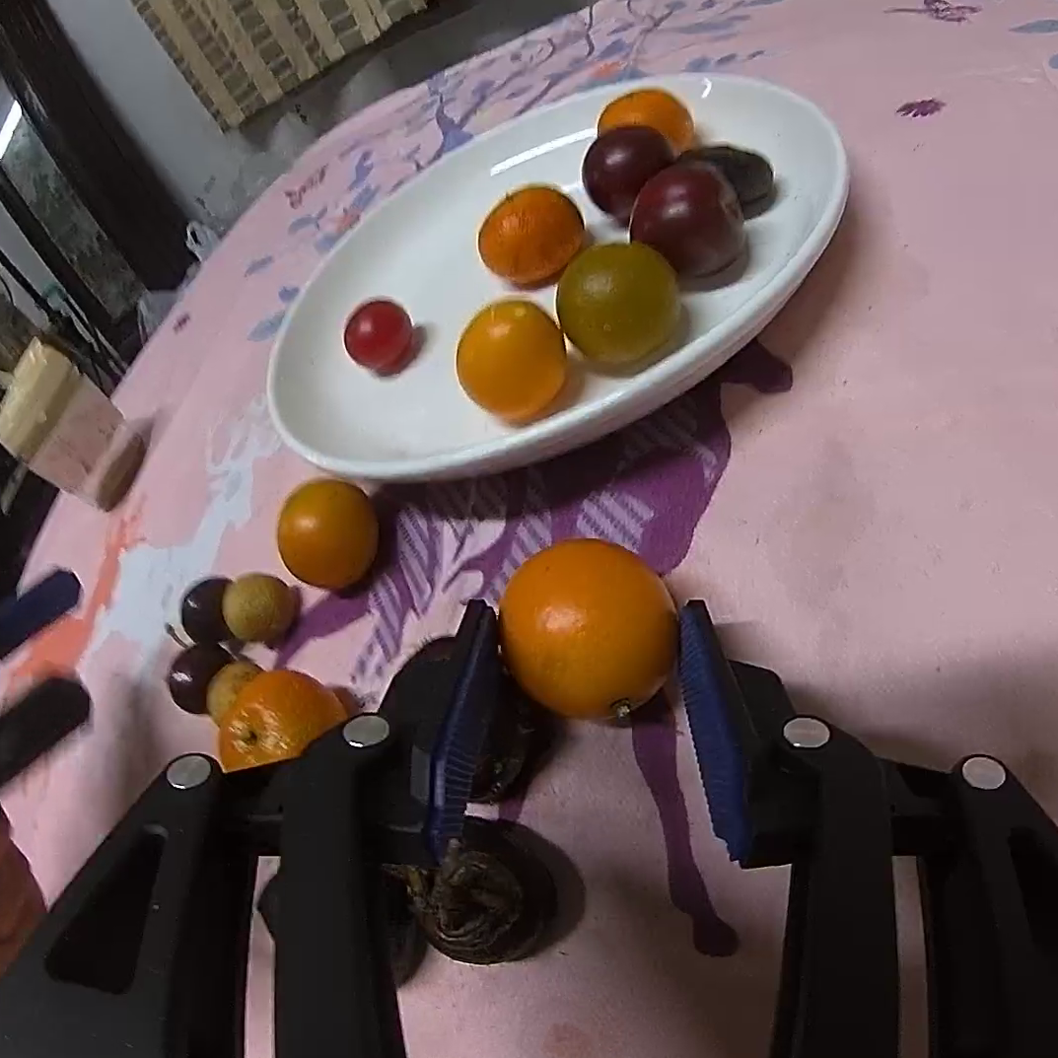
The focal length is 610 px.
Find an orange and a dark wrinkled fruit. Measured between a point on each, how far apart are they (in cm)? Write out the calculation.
Orange: at (587, 625), depth: about 11.3 cm
Dark wrinkled fruit: at (477, 897), depth: about 10.1 cm
Gap across the image: about 6.3 cm
Depth gap = 11.3 - 10.1 = 1.2 cm
Straight-line distance = sqrt(gap across the image^2 + depth gap^2) = sqrt(6.3^2 + 1.2^2) = 6.4 cm
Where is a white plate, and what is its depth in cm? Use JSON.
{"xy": [811, 228], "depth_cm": 16.5}
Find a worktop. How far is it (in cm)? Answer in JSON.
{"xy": [1029, 385], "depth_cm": 13.2}
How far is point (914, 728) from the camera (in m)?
0.104
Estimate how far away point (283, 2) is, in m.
0.840
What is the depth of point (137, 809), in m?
0.054
